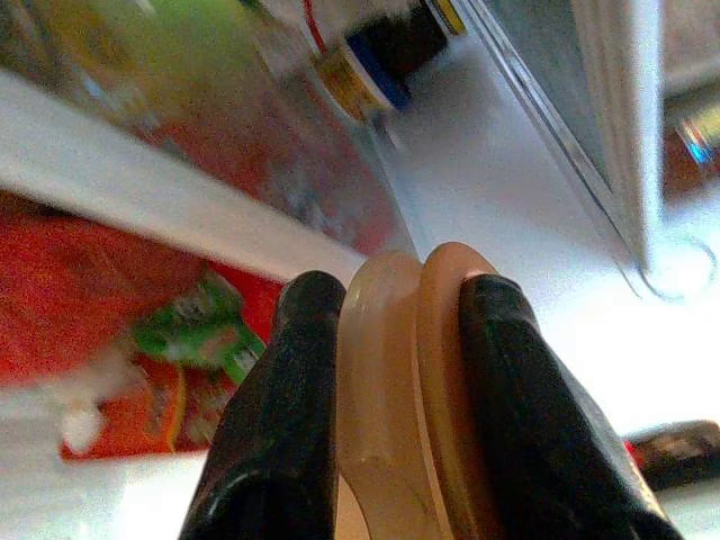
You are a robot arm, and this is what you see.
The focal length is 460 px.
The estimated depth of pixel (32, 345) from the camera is 20.4 cm.
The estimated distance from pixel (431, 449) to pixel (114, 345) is 22.1 cm.
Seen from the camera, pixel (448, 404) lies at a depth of 6.8 cm.
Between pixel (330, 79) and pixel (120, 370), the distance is 26.8 cm.
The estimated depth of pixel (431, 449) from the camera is 6.6 cm.
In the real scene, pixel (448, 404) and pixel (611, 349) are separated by 30.9 cm, point to point.
